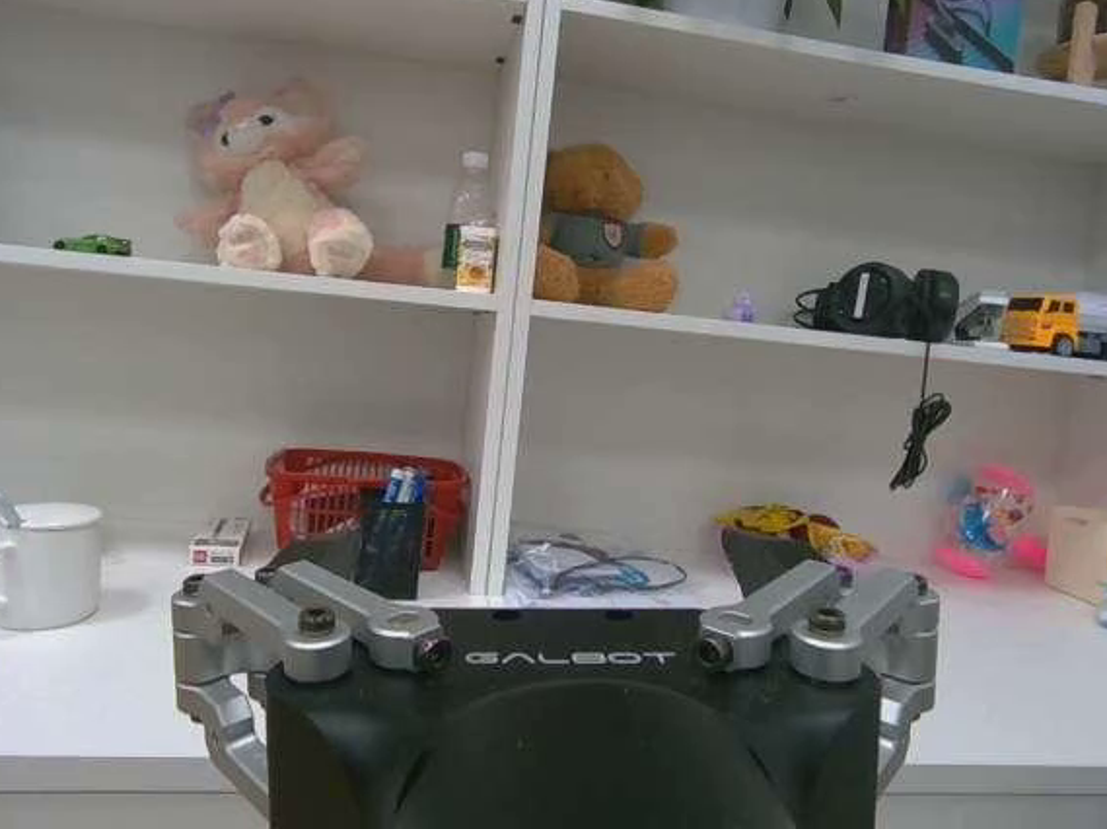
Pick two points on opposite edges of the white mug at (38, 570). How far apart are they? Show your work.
Physical size ≈ 11.7 cm
Endpoints: (30, 631), (47, 502)
Apparent size = sqrt((47 - 30)^2 + (631 - 502)^2) = 130 px
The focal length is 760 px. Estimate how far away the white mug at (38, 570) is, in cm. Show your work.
Depth = focal length * physical size / apparent size = 760 * 11.7 / 130 = 68.4 cm
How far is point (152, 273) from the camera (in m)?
0.800
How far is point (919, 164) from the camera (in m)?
1.184
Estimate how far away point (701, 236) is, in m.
1.142
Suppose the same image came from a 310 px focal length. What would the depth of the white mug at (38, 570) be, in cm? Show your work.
Depth = focal length * physical size / apparent size = 310 * 11.7 / 130 = 27.9 cm
